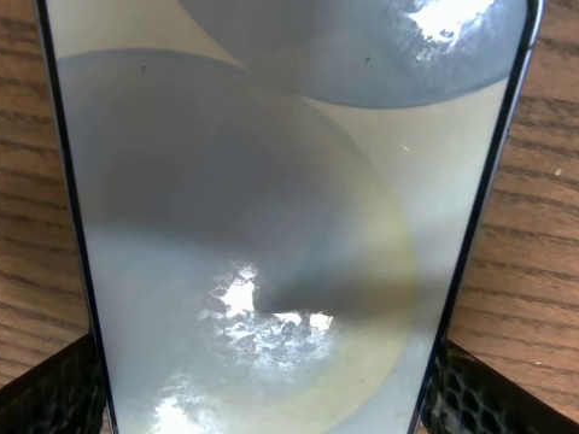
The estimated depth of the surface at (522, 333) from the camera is 9.5 cm.
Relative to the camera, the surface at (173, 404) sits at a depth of 9.1 cm.
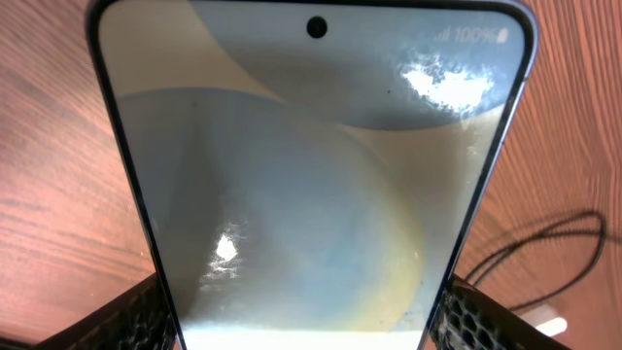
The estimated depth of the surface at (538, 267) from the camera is 39.6 cm.
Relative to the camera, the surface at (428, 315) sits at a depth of 8.8 cm.
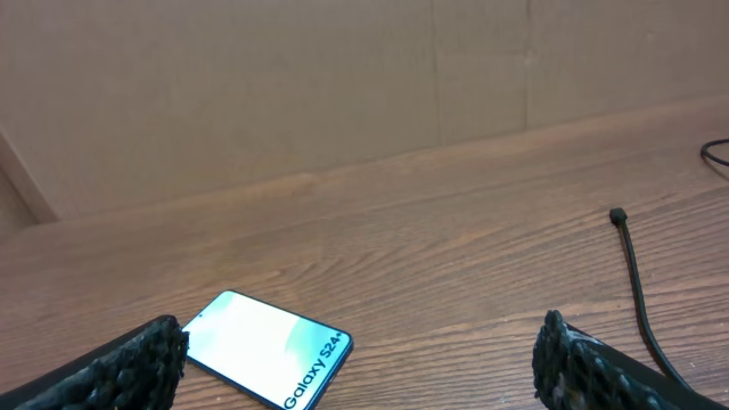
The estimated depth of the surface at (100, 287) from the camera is 43.8 cm.
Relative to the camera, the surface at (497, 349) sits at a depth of 27.6 cm.
